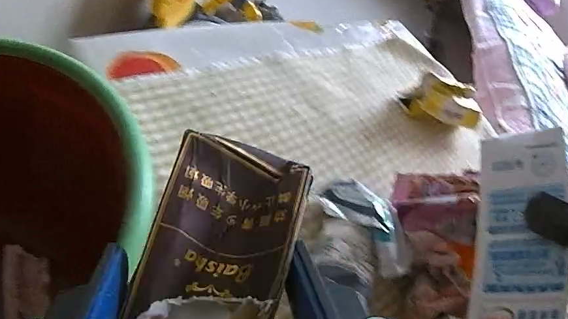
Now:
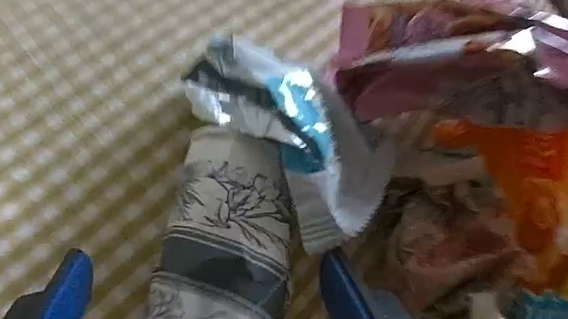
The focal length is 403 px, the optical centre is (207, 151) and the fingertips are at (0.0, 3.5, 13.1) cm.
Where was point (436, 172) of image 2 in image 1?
[434, 259]
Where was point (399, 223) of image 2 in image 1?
[413, 285]
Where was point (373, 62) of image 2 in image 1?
[411, 203]
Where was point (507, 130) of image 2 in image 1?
[474, 246]
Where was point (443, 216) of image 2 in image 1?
[436, 285]
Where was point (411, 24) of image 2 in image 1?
[431, 186]
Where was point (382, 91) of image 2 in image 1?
[415, 218]
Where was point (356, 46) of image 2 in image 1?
[402, 194]
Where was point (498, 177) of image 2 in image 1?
[466, 271]
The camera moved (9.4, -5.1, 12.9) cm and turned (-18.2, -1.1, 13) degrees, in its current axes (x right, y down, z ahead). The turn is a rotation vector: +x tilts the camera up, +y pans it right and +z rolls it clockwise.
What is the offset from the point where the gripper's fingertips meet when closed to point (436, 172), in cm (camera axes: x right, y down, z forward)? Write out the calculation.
In image 1: (434, 259)
Lens distortion: too large to triangulate
Depth by eye ≈ 13.7 cm
Right of the camera ≈ 8.8 cm
Down from the camera ≈ 0.8 cm
Offset = (right, down, depth) - fingertips = (8.8, 0.8, 13.7) - (0.0, 3.5, 13.1) = (8.8, -2.7, 0.6) cm
Between the fingers? no
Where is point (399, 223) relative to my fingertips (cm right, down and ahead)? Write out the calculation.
In image 1: (413, 285)
Lens distortion: too large to triangulate
Depth by eye ≈ 14.7 cm
Right of the camera ≈ 7.7 cm
Down from the camera ≈ 2.9 cm
Offset = (right, down, depth) - fingertips = (7.7, 2.9, 14.7) - (0.0, 3.5, 13.1) = (7.7, -0.6, 1.6) cm
Between the fingers? no
